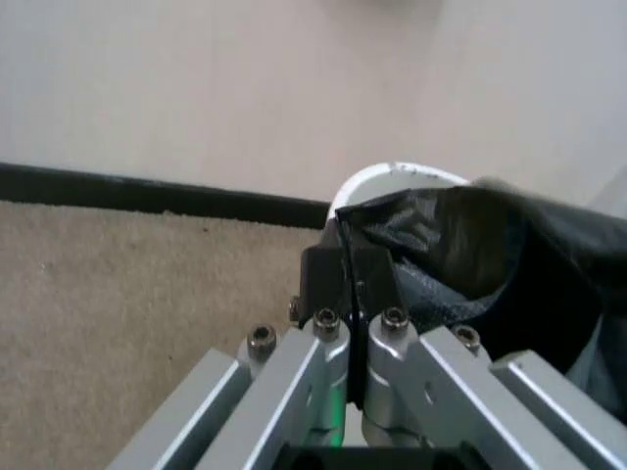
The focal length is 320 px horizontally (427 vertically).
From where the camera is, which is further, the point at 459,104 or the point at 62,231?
the point at 459,104

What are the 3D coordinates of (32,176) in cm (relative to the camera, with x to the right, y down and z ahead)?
(-46.7, -7.3, 52.1)

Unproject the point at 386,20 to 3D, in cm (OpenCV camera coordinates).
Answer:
(11.8, -26.0, 51.0)

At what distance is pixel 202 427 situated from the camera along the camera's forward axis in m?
0.07

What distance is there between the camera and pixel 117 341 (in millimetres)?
426

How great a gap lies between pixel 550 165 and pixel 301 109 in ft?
1.92

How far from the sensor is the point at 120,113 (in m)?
0.50

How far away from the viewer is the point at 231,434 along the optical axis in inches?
2.38

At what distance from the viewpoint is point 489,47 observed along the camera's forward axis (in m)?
0.56

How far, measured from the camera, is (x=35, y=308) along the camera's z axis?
42.6 cm

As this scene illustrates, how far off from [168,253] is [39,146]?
0.24m

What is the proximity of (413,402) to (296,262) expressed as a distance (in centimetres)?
52.4

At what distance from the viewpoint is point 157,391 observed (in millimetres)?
399

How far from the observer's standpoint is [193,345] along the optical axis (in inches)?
17.68

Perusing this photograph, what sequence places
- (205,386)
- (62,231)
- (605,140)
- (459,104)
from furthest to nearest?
(605,140) → (459,104) → (62,231) → (205,386)

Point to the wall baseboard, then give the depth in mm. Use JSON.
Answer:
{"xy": [146, 192], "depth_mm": 569}

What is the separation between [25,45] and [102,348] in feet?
1.10

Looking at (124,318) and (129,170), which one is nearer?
(124,318)
